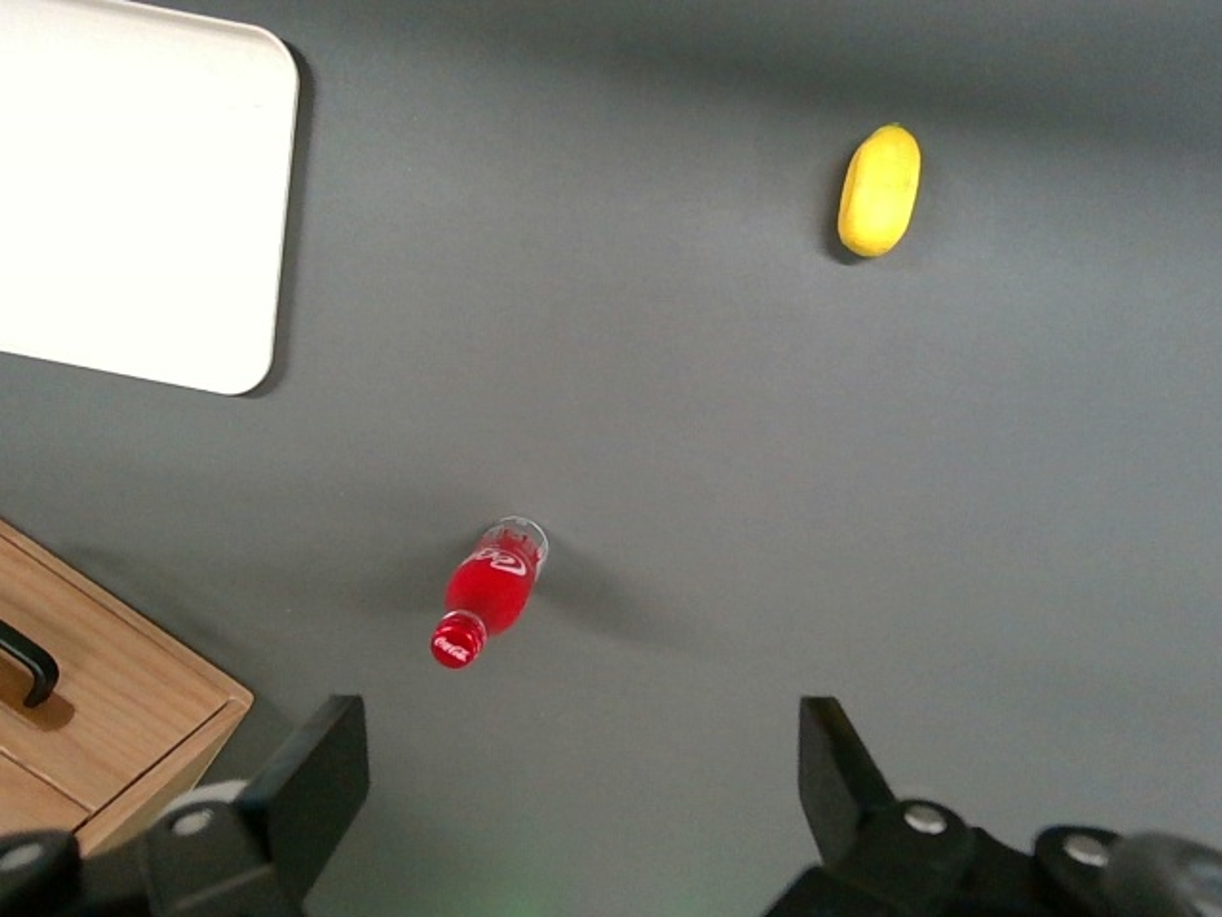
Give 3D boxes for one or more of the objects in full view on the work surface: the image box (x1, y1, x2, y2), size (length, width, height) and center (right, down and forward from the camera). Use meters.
1. red soda bottle: [432, 516, 548, 669]; [0.049, 0.046, 0.188]; [-0.079, 0.082, 0.512] m

